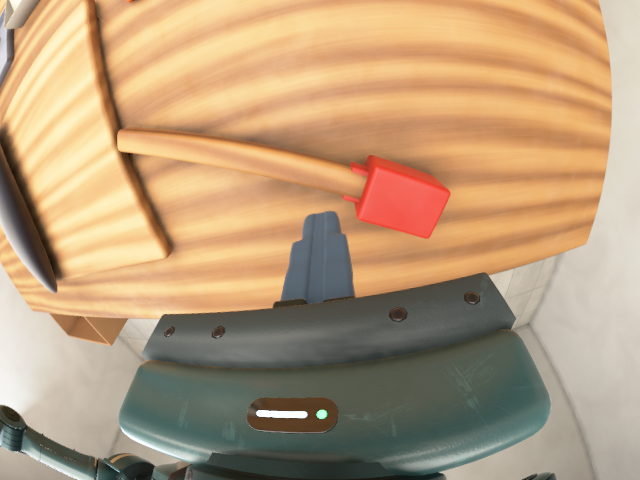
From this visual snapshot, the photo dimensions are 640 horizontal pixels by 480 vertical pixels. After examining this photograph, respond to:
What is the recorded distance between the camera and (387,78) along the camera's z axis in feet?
0.602

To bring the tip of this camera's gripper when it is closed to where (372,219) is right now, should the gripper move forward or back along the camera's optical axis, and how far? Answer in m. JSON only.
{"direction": "forward", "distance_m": 0.056}

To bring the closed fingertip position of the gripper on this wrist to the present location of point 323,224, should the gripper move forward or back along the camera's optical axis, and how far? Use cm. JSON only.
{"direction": "back", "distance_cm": 1.9}

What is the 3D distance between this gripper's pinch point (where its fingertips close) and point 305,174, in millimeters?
71

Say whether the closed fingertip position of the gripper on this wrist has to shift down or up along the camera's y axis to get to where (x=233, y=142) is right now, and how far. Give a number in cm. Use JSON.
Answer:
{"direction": "up", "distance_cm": 7.8}

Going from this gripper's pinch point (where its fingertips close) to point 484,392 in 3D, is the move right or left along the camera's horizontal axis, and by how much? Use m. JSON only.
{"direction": "right", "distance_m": 0.030}

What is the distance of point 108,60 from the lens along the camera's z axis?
5.99 inches

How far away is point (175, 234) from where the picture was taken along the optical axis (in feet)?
0.914

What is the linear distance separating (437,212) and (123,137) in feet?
1.063

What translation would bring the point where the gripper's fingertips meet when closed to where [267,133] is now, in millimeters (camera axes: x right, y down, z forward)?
(-52, -93, 63)

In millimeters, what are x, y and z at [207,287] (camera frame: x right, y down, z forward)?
(-163, 69, 326)

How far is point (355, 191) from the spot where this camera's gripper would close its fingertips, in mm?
72

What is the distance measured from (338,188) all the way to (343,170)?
0.017 meters

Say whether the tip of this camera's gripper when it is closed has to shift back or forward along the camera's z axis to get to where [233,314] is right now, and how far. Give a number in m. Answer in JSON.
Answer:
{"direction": "back", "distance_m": 0.083}

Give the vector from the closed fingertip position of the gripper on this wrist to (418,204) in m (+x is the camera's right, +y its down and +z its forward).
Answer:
(0.082, -0.022, 0.045)

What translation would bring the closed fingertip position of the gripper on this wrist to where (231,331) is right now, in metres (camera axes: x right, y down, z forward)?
(-0.028, 0.035, -0.089)

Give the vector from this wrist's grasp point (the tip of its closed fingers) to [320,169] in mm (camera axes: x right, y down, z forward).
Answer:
(-2, -51, 48)

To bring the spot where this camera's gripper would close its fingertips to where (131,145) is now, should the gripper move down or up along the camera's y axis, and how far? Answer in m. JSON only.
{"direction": "up", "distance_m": 0.090}

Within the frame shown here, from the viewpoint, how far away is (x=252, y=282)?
31.6 centimetres

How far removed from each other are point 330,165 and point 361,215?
50mm
